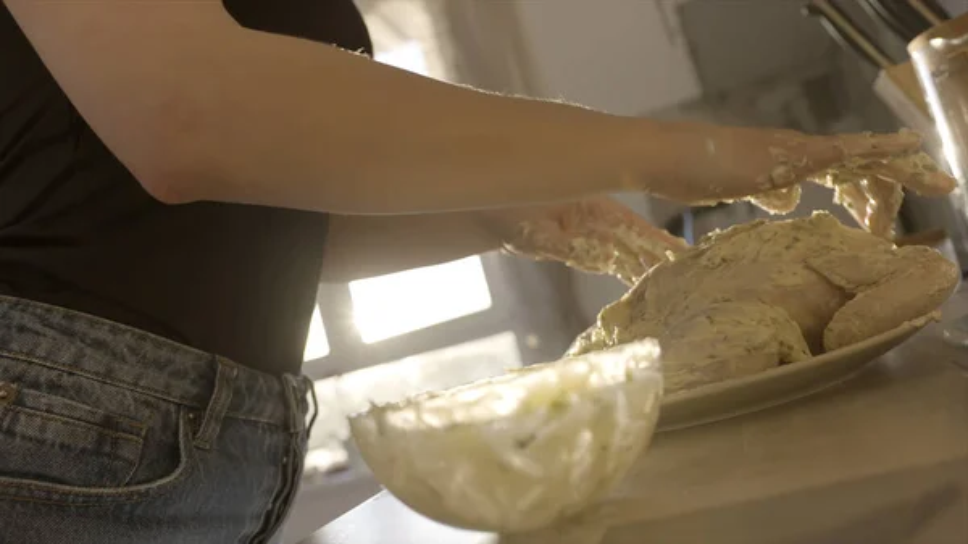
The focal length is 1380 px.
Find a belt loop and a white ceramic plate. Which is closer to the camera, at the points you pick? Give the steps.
Belt loop: pixel (216, 404), depth ≈ 88.5 cm
White ceramic plate: pixel (778, 383), depth ≈ 72.5 cm
Compare the depths: 72.5 < 88.5
Closer: white ceramic plate
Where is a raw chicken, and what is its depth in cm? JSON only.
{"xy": [771, 299], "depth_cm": 80.6}
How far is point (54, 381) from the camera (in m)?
0.79
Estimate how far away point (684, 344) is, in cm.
78.5
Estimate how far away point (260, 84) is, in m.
0.69
